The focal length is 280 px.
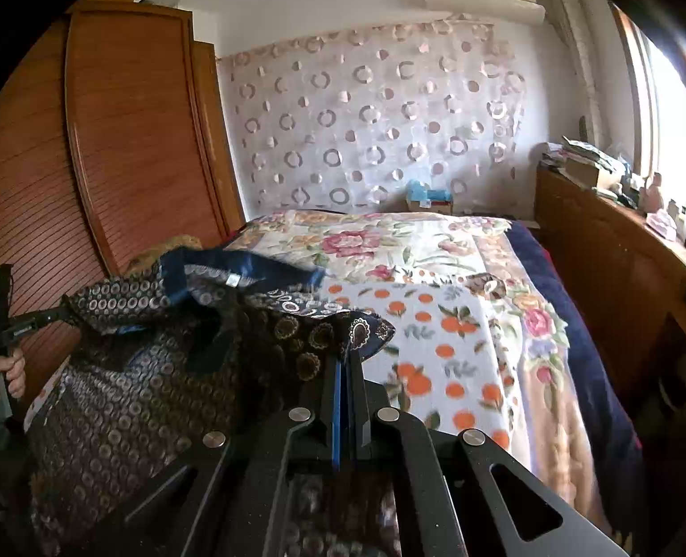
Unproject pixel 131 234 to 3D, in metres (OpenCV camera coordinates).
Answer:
(-0.774, -0.172, 0.793)

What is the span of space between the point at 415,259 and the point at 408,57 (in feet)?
4.825

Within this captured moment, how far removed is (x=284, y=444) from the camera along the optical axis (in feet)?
0.200

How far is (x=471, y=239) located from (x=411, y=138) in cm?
103.4

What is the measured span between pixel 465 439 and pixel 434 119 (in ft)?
6.363

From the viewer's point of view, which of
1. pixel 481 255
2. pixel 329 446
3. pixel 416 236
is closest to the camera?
pixel 329 446

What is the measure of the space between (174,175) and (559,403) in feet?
4.780

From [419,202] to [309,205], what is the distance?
84.3cm

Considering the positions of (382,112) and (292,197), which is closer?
(382,112)

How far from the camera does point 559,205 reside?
1.255 metres

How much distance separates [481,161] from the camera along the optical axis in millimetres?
1591

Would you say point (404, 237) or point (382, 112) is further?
point (382, 112)

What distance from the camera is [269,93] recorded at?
1.680 meters

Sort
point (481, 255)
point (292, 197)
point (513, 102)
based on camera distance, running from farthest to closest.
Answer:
point (292, 197) > point (513, 102) > point (481, 255)

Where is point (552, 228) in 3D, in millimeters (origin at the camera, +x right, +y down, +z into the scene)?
(1310, -329, 1369)

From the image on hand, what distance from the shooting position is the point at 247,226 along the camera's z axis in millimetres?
1360

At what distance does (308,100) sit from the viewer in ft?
5.468

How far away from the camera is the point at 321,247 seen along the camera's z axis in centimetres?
108.4

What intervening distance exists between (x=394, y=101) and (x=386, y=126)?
19.2 centimetres

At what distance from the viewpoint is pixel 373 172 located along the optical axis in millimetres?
1860

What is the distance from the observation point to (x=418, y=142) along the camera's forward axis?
66.05 inches

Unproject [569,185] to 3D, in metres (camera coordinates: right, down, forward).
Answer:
(1.262, -0.542, 1.105)
